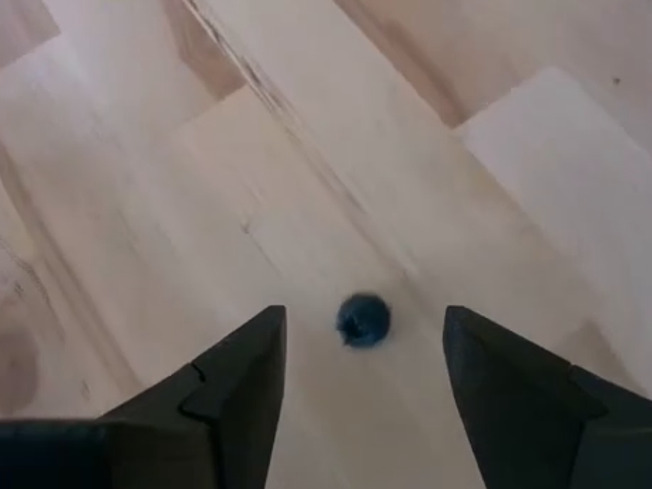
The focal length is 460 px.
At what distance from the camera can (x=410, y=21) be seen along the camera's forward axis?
0.167m

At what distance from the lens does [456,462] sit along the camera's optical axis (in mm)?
125

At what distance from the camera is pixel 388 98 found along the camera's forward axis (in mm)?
158

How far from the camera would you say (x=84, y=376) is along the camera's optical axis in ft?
0.451

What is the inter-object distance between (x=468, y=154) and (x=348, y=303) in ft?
0.209

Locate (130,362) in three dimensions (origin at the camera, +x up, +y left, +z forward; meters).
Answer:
(-0.036, 0.059, 0.138)

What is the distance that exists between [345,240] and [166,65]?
0.095 meters

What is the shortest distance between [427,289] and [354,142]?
5.5cm

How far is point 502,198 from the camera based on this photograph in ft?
0.476

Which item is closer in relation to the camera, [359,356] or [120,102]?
[359,356]

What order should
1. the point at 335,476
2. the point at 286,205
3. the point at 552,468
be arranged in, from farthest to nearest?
the point at 286,205 → the point at 335,476 → the point at 552,468

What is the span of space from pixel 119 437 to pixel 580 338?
0.132 meters

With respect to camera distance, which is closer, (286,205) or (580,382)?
(580,382)

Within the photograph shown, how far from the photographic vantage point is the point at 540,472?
0.067m

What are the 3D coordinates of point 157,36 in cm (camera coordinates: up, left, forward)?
(7.9, 6.3, 17.3)

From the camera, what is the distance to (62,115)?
0.546 ft

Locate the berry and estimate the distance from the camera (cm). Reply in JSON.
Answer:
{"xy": [364, 320], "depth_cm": 12.8}

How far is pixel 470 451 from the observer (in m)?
0.125
